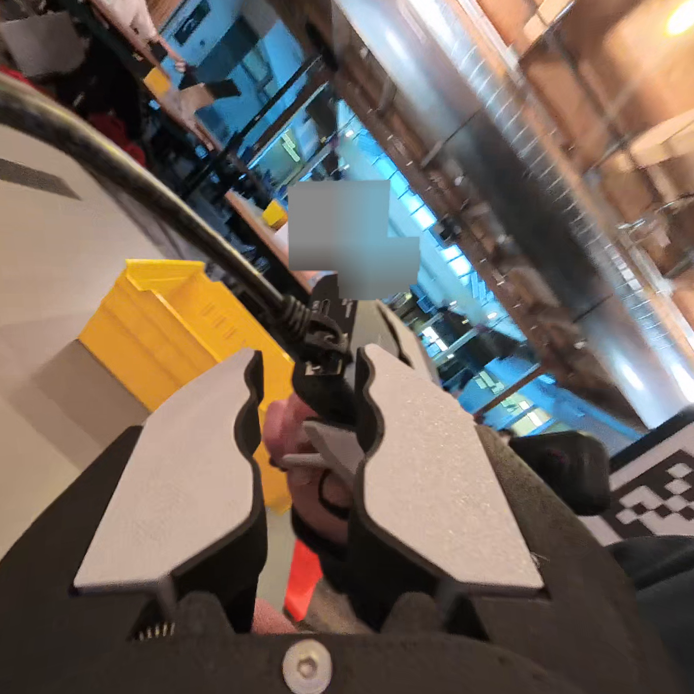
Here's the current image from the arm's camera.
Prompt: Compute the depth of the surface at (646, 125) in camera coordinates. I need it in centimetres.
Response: About 379.8 centimetres from the camera.

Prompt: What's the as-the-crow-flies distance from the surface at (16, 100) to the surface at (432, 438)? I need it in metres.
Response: Around 0.091 metres, point to point.

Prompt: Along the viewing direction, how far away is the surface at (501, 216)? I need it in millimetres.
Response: 4487 millimetres or so.

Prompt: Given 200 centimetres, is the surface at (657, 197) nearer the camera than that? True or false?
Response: false

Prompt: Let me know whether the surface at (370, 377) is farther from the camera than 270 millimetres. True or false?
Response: false

